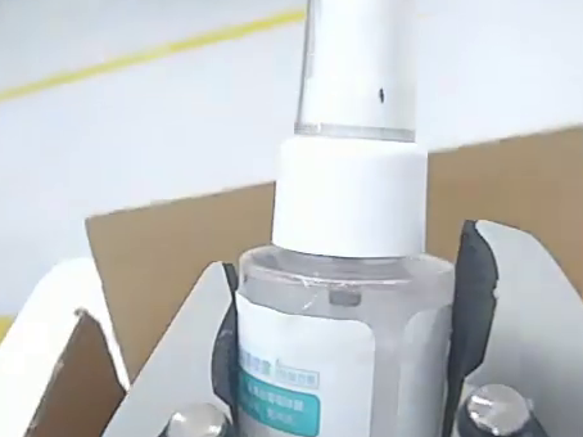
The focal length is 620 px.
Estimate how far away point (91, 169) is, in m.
2.28
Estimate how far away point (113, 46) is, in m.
2.90
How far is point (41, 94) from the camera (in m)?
2.89
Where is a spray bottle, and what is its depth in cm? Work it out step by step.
Position in the image: (344, 309)
Endpoints: (238, 317), (449, 325)
Size in the image = sqrt((449 - 238)^2 + (325 - 317)^2) = 211 px
Real size: about 3.6 cm
Depth = focal length * real size / size in the image = 620 * 3.6 / 211 = 10.6 cm
